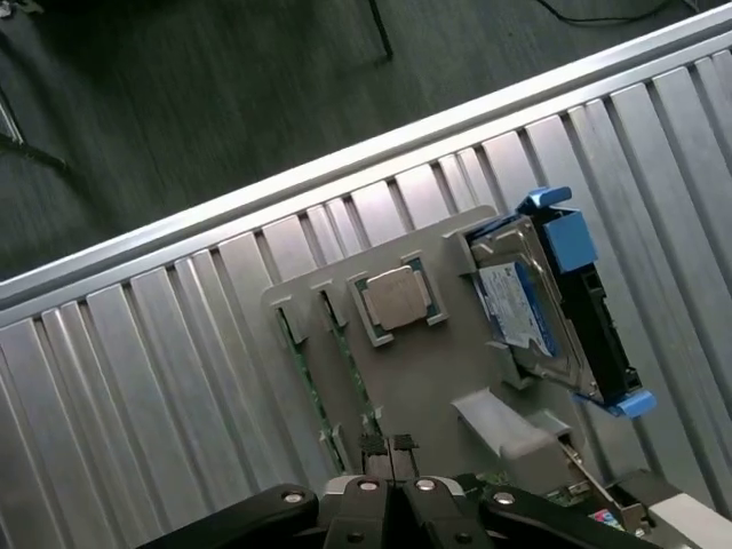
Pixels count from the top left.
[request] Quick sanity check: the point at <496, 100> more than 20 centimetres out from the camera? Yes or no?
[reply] yes
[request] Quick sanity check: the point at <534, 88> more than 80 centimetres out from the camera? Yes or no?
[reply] no
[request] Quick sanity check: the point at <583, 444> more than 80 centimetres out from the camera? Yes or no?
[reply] no
